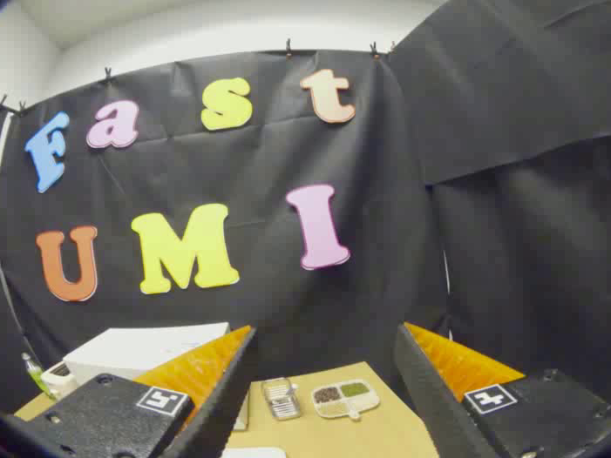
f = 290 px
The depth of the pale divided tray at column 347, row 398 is 544 mm.
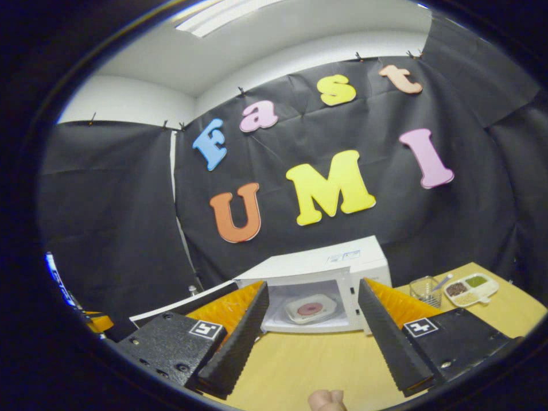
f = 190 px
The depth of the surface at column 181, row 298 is 914 mm.
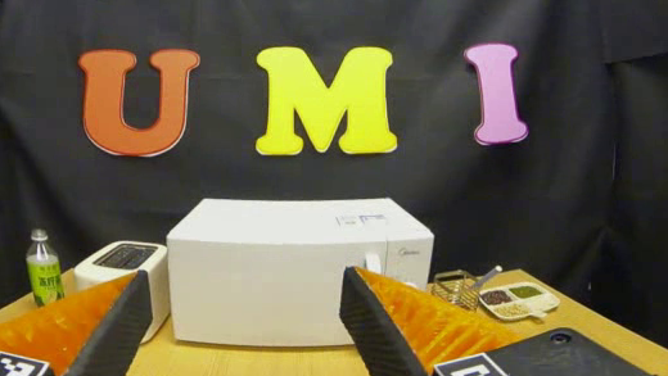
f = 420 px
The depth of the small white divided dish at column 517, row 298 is 768 mm.
